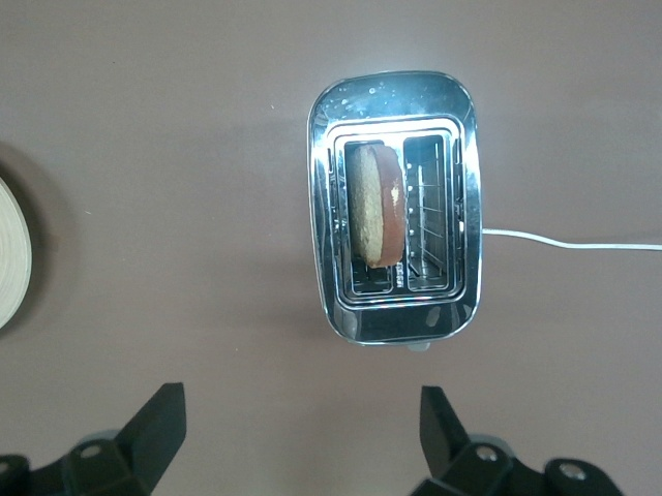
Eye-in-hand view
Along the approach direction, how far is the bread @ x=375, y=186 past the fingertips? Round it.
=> Approximately 17 centimeters.
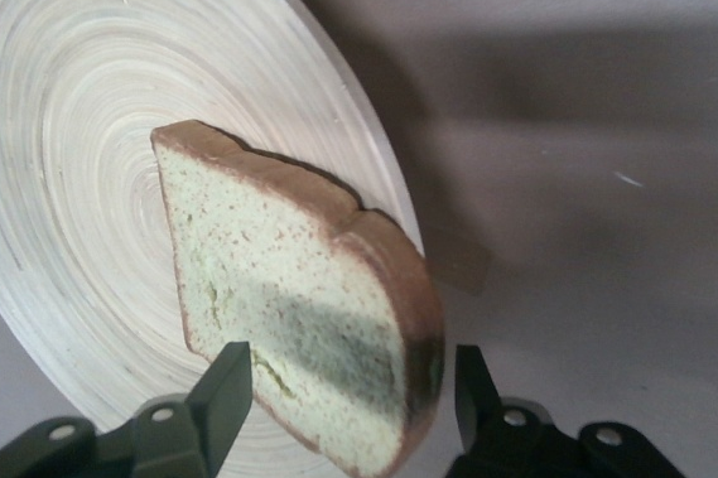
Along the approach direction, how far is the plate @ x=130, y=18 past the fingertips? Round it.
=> Approximately 4 centimeters.
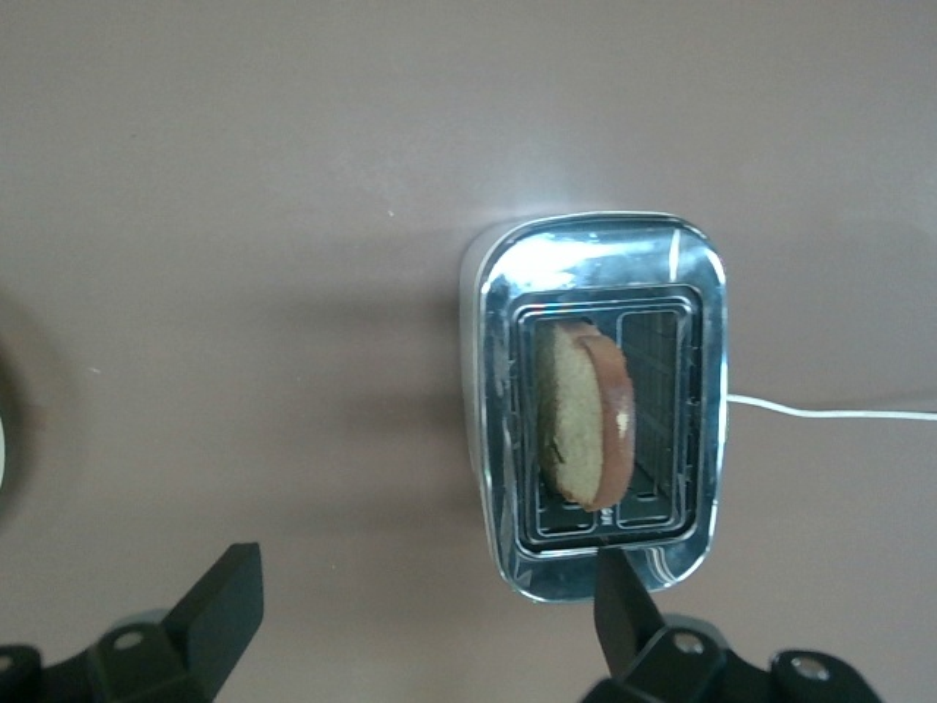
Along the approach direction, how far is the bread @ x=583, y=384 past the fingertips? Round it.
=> Approximately 15 centimeters.
